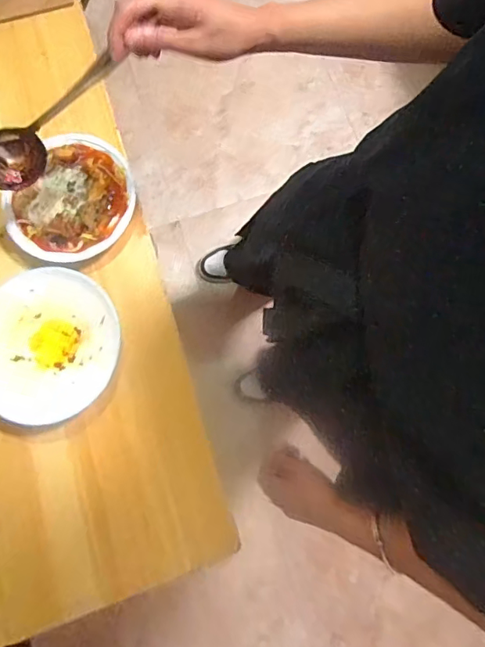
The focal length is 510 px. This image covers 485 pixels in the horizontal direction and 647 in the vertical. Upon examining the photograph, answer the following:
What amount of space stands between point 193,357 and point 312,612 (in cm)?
63.9

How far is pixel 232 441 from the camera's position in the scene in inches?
54.37

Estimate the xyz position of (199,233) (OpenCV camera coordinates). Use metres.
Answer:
(-0.126, -0.271, 1.423)

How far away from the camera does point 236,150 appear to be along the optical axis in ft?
4.993

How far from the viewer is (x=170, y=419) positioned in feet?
2.368

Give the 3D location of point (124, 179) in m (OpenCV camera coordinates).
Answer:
(-0.157, -0.195, 0.642)

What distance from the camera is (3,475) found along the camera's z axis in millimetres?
666

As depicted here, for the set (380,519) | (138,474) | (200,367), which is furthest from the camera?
(200,367)

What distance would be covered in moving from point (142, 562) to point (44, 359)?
0.843ft

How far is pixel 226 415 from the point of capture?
1.386m

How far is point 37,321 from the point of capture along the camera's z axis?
656 mm

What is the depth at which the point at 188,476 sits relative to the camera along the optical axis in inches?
27.92

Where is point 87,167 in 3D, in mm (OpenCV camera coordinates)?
(-209, -213, 639)

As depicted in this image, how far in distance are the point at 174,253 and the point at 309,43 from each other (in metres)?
1.054

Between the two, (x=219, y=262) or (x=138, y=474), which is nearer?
(x=138, y=474)

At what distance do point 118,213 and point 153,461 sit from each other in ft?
1.025

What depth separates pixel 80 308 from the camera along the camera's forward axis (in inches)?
25.39

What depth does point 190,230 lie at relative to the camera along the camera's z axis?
141.6cm

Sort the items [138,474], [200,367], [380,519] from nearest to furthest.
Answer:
1. [380,519]
2. [138,474]
3. [200,367]

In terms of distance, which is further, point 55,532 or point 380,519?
point 55,532

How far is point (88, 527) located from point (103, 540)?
23 millimetres

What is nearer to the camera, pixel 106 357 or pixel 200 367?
pixel 106 357

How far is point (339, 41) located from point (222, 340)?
1.030 metres
